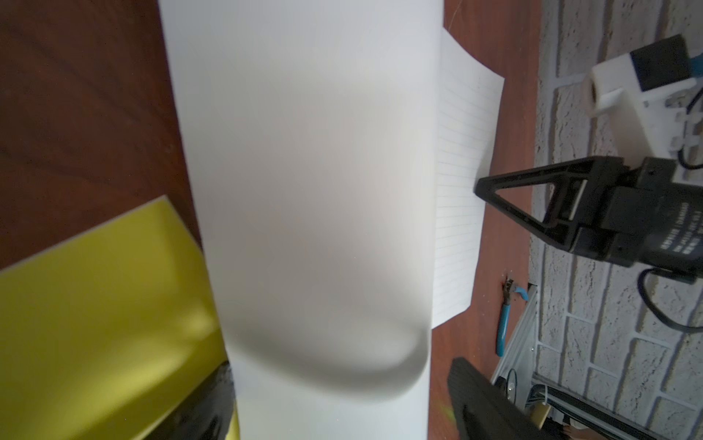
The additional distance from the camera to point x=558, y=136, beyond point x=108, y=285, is 32 cm.
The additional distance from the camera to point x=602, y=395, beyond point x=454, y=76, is 33 cm.
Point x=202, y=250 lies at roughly 9 cm from the camera.
